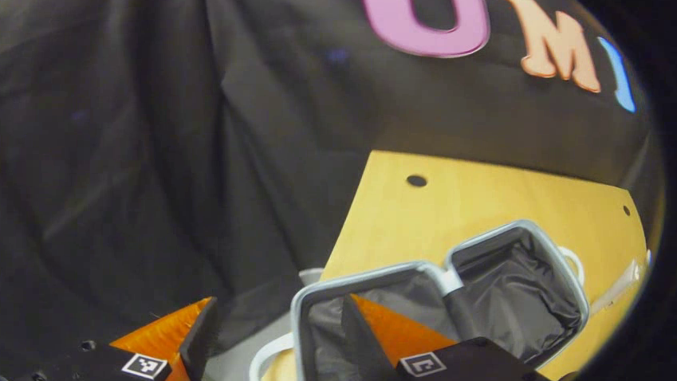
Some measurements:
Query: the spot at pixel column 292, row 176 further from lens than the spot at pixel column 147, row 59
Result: yes
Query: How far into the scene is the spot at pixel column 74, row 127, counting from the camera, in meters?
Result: roughly 0.243 metres
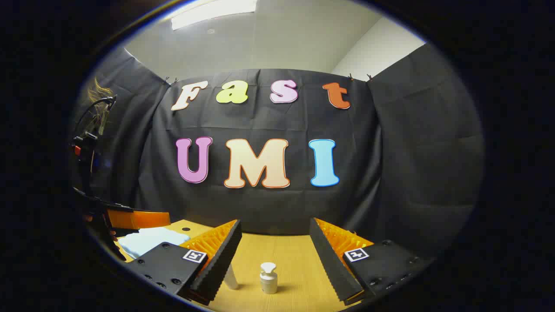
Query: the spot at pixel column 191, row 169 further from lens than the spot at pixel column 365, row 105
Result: no
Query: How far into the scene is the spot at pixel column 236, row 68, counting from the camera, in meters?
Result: roughly 2.186 metres
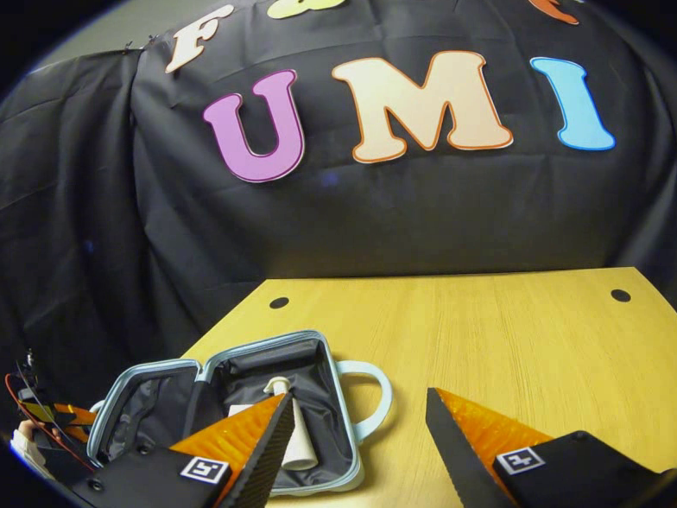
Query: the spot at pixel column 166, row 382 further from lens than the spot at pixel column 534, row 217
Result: no
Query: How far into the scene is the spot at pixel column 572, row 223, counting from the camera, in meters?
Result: roughly 0.491 metres
